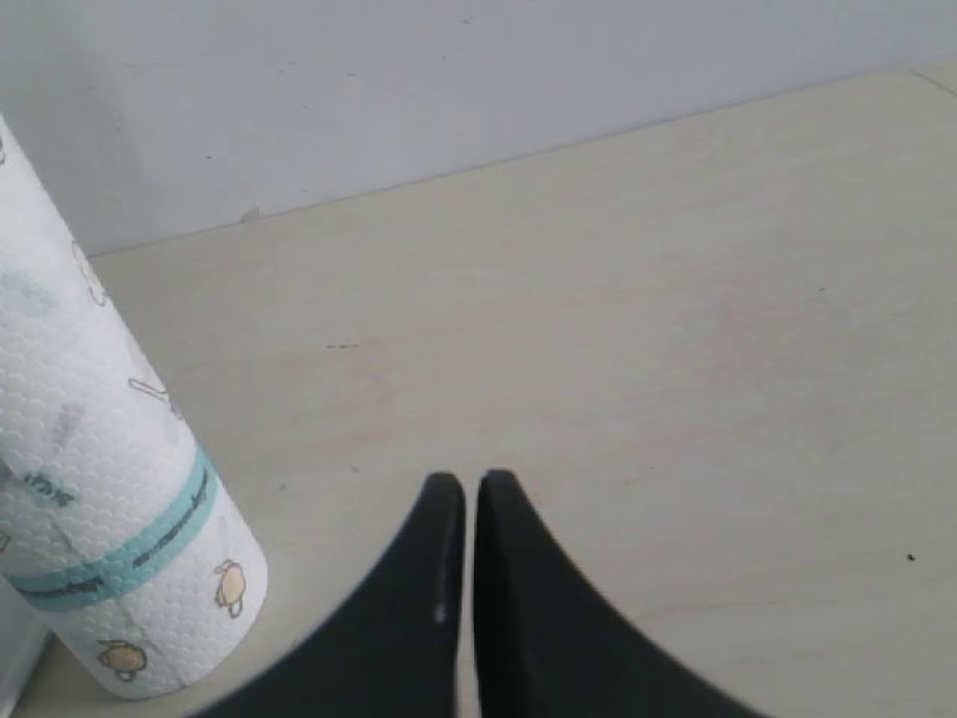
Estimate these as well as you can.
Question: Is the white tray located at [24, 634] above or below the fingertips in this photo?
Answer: Below

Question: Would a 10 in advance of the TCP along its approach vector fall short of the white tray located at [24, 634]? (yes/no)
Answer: No

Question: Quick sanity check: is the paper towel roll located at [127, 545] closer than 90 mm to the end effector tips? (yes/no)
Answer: No

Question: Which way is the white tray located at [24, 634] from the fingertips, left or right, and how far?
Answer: Left by 205 mm

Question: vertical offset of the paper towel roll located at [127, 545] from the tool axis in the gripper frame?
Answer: Down by 96 mm

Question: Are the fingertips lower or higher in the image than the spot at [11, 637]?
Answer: Higher

